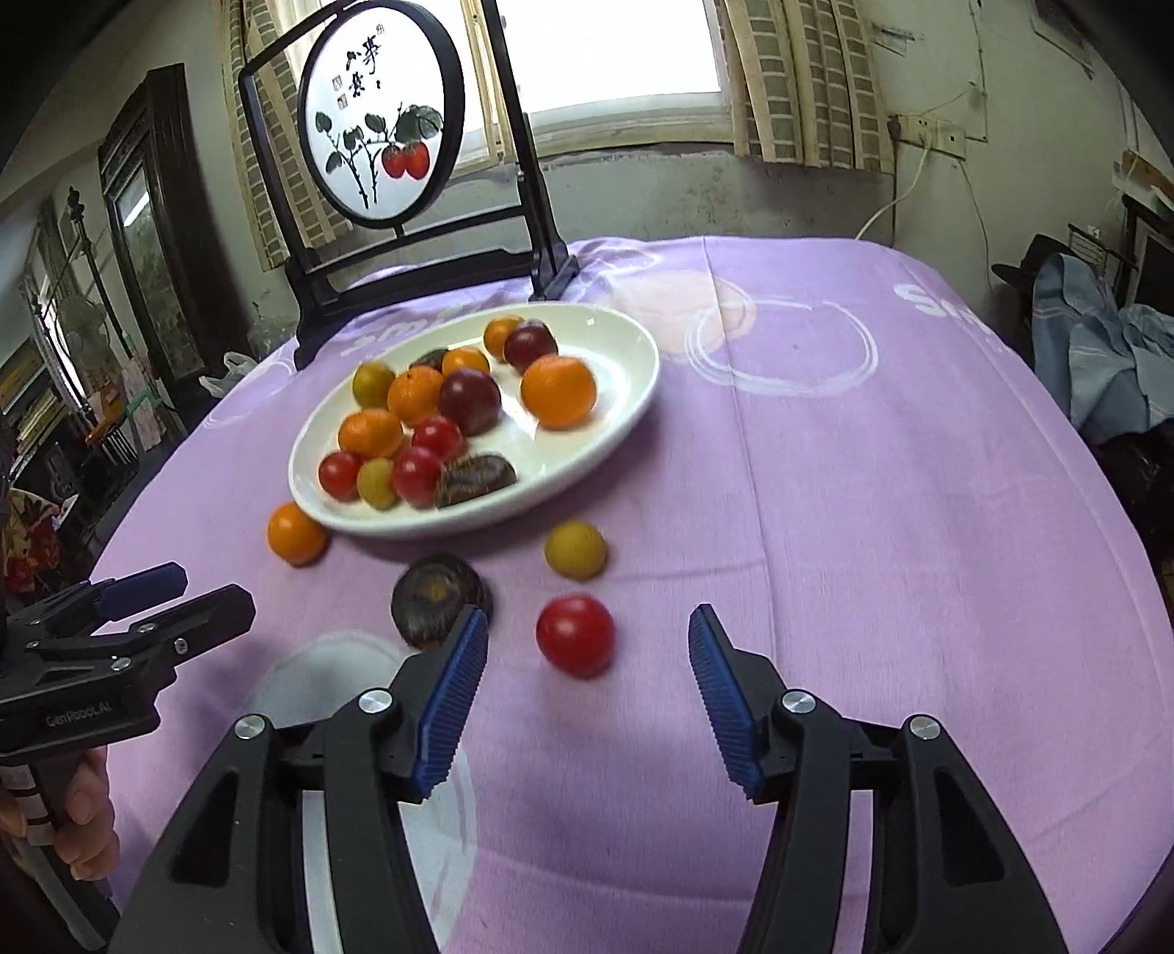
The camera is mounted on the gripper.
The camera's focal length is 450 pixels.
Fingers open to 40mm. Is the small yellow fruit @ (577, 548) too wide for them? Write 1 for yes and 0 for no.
0
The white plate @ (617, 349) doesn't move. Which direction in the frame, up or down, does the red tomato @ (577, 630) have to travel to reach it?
Up
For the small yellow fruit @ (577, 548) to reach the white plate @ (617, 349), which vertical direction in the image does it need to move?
Up
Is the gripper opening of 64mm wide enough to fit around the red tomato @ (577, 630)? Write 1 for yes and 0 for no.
1
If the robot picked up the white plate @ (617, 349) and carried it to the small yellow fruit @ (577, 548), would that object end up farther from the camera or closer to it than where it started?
Closer
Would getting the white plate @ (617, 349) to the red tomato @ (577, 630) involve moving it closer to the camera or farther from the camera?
Closer
